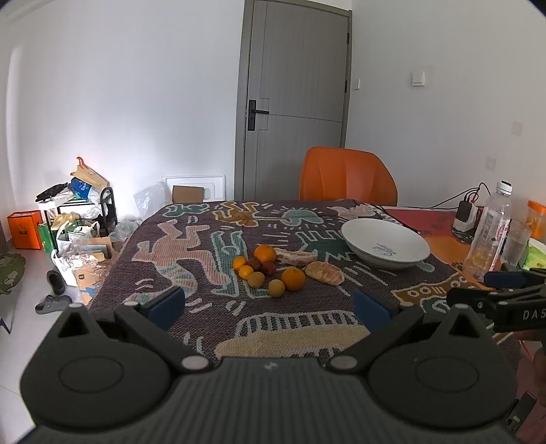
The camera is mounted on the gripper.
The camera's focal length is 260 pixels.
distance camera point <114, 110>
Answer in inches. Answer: The camera is 59.5 inches from point <114, 110>.
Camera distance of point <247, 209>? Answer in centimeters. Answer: Its depth is about 70.0 centimeters.
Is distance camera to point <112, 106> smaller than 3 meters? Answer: yes
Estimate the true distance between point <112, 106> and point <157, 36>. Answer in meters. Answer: It comes to 0.634 meters.
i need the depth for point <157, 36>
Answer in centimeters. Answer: Roughly 134.2 centimeters from the viewpoint.
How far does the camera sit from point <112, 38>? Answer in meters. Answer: I'd estimate 1.242 meters.
